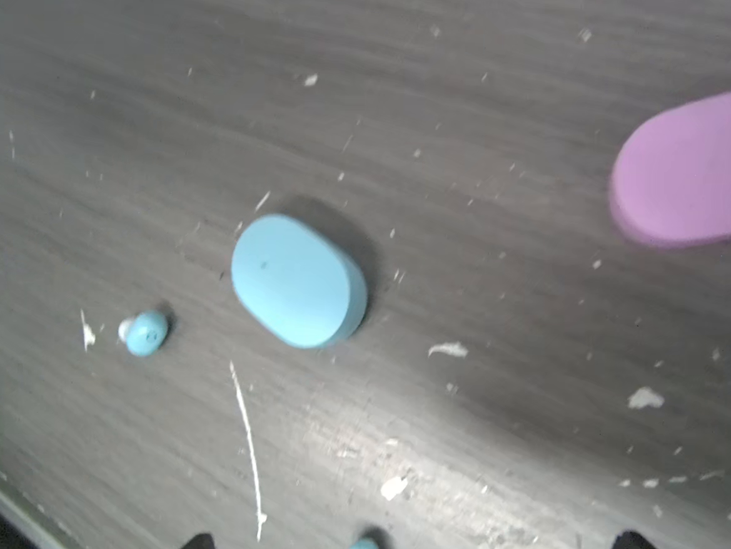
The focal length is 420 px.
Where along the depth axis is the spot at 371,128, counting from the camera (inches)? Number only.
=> 7.7
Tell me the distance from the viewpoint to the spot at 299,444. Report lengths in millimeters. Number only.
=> 195
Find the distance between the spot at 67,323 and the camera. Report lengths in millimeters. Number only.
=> 262
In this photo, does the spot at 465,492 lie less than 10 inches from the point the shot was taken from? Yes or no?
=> Yes.
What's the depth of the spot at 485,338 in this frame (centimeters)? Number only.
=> 16.5
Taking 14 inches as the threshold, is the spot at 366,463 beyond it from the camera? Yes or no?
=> No.
